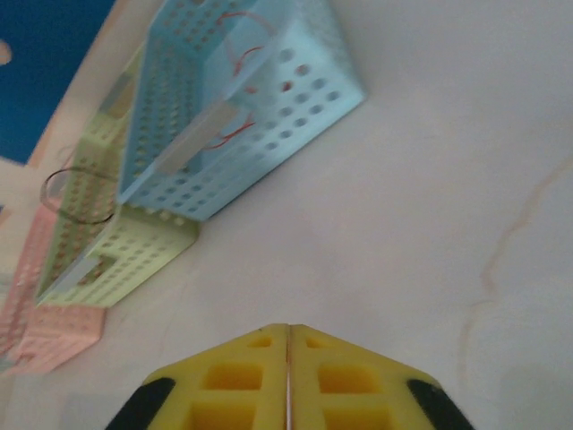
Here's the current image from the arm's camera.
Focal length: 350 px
For the jaws to reach the blue basket at (245, 80), they need to travel 2.5 centimetres to the left, 5.1 centimetres up and 14.6 centimetres forward.
Distance from the fingertips to the pink basket at (42, 336): 41.6 centimetres.
